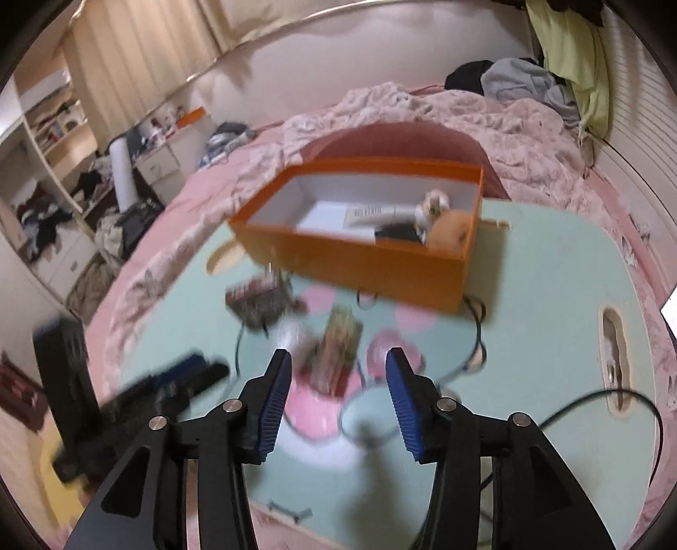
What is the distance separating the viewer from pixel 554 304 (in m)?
0.164

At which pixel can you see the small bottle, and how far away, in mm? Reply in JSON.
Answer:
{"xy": [339, 351], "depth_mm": 182}

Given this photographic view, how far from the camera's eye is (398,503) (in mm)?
116

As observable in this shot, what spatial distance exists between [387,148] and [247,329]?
278 mm

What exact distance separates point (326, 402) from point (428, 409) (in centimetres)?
11.5

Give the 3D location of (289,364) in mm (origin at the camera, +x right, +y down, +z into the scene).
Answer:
(-22, 35, 114)

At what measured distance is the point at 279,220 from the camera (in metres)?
0.317

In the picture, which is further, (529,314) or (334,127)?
(334,127)

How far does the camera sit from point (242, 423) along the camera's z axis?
0.231 ft

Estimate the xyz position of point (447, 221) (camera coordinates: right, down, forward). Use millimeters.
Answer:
(93, -56, 204)

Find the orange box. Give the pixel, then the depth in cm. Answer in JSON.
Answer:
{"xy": [359, 262], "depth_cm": 19.7}

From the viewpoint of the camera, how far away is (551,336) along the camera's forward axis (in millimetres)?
150

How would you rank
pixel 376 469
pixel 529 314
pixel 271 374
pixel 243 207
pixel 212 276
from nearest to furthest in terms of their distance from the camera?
pixel 271 374 → pixel 376 469 → pixel 529 314 → pixel 243 207 → pixel 212 276

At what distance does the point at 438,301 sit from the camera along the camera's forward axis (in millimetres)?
185

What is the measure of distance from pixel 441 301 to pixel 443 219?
0.245 feet

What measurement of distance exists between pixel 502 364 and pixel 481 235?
0.457ft

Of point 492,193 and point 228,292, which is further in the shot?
point 492,193

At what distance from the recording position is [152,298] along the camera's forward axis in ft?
1.409

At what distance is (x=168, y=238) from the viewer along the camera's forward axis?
2.648 ft
